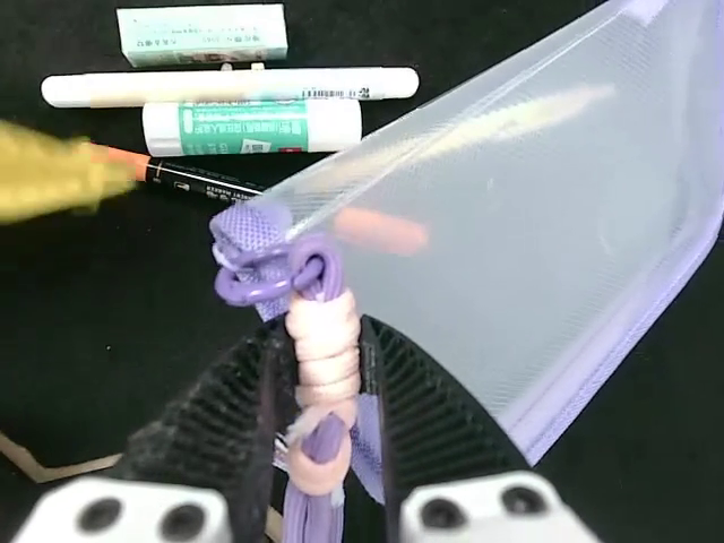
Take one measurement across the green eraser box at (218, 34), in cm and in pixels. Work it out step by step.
True span ~ 6.1 cm
Endpoints: (120, 38), (286, 32)
Span in pixels = sqrt((286 - 120)**2 + (38 - 32)**2) = 166 px
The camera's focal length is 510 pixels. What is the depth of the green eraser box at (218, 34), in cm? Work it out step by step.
Depth = focal length * true span / span in pixels = 510 * 6.1 / 166 = 18.7 cm
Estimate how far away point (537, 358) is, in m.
0.221
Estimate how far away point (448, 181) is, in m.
0.202
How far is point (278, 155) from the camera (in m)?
0.215
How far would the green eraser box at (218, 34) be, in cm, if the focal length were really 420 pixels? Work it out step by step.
Depth = focal length * true span / span in pixels = 420 * 6.1 / 166 = 15.4 cm
